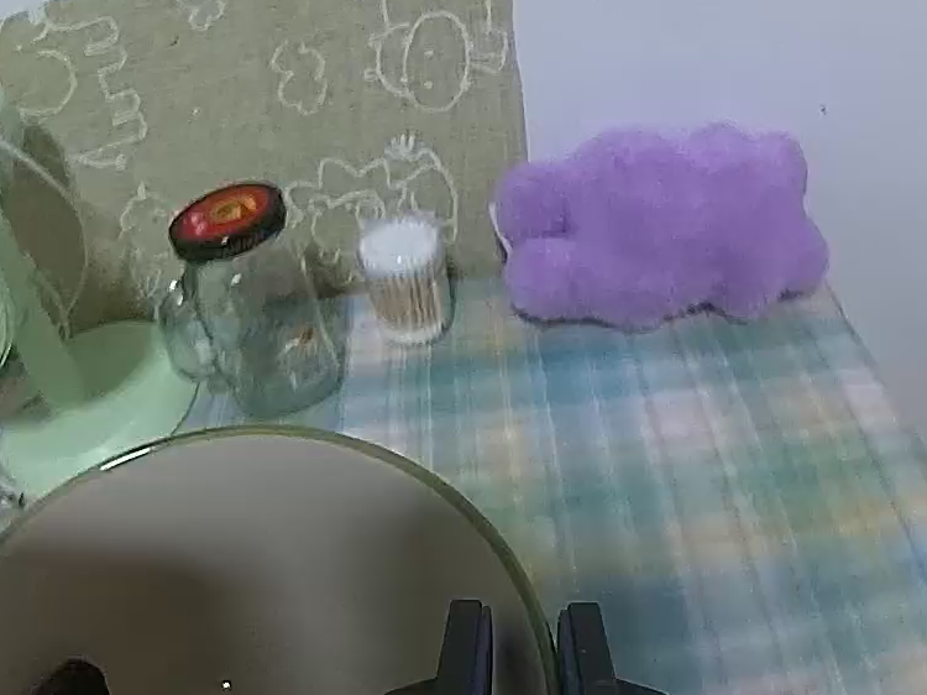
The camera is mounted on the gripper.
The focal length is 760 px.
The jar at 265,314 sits 17 inches from the camera.
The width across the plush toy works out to 5 inches.
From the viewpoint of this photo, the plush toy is 19 inches away.
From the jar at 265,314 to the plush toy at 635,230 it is 9 inches.
